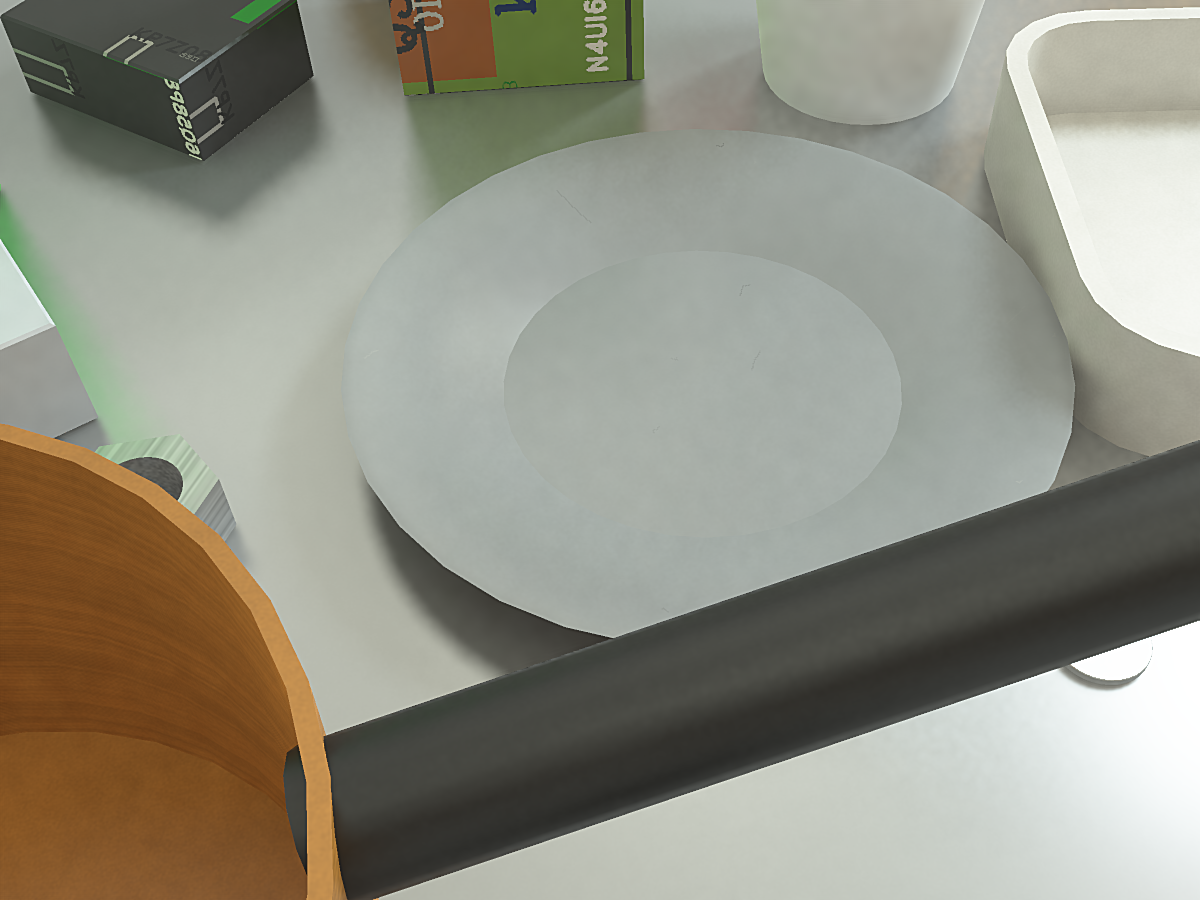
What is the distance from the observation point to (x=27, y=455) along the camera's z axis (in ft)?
0.675

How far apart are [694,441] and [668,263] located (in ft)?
0.216

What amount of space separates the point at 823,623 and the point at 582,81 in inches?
11.88

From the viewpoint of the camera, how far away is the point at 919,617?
163 mm

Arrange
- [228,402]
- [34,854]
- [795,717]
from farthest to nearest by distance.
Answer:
1. [228,402]
2. [34,854]
3. [795,717]

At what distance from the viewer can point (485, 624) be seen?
294 millimetres

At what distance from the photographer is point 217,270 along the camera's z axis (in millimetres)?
376

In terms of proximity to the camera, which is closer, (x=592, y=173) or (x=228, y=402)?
(x=228, y=402)

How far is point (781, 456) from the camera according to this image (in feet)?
1.042

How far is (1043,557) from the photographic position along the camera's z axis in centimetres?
16.3

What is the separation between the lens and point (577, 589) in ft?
0.922

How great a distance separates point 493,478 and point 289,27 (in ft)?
0.631

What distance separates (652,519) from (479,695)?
0.458 feet

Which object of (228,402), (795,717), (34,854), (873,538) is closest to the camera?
(795,717)

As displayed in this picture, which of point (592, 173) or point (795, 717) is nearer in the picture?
point (795, 717)

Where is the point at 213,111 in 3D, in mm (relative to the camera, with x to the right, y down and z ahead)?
(-118, -103, 404)

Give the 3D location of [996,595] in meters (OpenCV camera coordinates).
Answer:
(0.049, 0.018, 0.163)

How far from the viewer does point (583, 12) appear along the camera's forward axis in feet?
1.347

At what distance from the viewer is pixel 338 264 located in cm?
37.6

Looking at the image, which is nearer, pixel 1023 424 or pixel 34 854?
pixel 34 854

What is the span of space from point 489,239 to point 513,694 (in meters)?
0.213

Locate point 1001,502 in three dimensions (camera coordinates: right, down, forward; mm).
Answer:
(88, 12, 291)

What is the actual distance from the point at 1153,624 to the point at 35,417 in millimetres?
265
